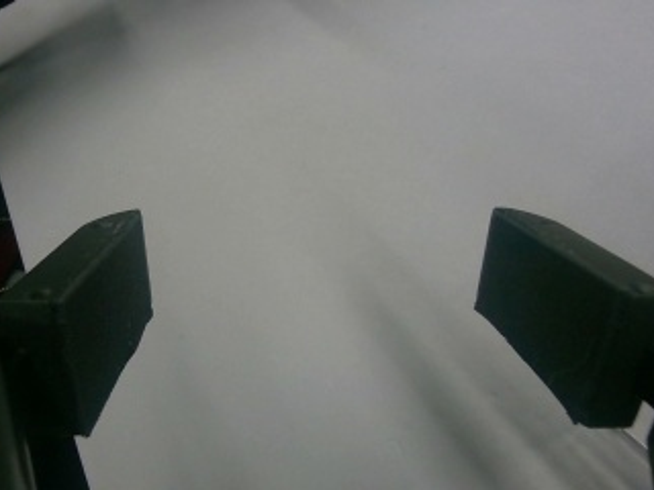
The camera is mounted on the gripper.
**Question:** How far off is the surface at (481,231) from the surface at (652,288), in inches? Spell it out.
**Answer:** Four inches

**Question:** Distance of the surface at (479,174) from the lens, in inches? Spell it out.
**Answer:** Seven inches

**Question:** Which of the surface at (90,52) and the surface at (652,288) is at the greater distance from the camera?
**Answer:** The surface at (90,52)

**Question:** Find the distance between the surface at (532,462) and the camera. In inches, please. Spell it out.
**Answer:** Five inches

**Question:** Distance of the surface at (648,307) relative to the surface at (479,174), in inches? Spell it out.
**Answer:** Five inches

**Question:** what depth is the surface at (481,231) at
In inches, please. Spell it out.
**Answer:** Seven inches

**Question:** Determine the additional camera distance of the surface at (393,356) over the surface at (648,307). In inches, please. Spell it out.
**Answer:** Three inches

